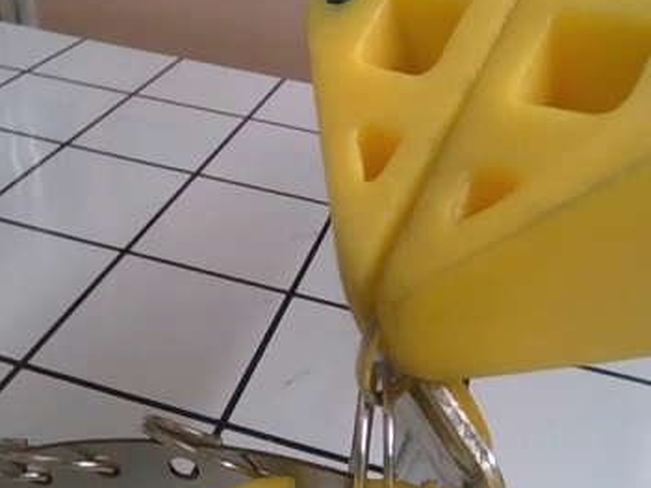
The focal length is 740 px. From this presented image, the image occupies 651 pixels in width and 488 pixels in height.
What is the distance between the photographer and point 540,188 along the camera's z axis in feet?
0.207

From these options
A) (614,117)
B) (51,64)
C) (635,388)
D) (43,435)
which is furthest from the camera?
(51,64)

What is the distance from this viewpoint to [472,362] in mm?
73

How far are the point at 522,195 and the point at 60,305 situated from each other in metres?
0.350

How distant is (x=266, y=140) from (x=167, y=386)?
26.1cm

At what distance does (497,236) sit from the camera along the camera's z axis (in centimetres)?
6.4

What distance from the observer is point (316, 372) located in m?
0.355

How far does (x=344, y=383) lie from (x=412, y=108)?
0.947 ft

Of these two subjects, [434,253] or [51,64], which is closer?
[434,253]

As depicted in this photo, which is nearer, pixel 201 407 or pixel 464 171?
pixel 464 171

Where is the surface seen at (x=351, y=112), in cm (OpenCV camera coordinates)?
(0.3, -1.4, 7.6)

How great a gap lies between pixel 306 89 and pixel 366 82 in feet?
1.898

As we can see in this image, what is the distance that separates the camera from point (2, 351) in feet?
1.131

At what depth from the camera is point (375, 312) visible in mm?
69

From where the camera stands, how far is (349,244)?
0.070 meters

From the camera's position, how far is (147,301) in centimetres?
38.5

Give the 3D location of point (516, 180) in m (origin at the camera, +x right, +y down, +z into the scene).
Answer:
(0.017, -0.006, 0.065)

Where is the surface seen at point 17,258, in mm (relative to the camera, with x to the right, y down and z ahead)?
(-170, 8, 404)

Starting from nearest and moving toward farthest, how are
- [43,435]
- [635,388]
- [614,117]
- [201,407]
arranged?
[614,117] < [43,435] < [201,407] < [635,388]

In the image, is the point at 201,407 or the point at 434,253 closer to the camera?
the point at 434,253

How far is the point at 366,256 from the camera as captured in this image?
0.225 ft

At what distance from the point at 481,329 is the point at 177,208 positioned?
0.407 meters

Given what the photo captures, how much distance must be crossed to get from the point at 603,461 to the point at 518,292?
0.293 metres
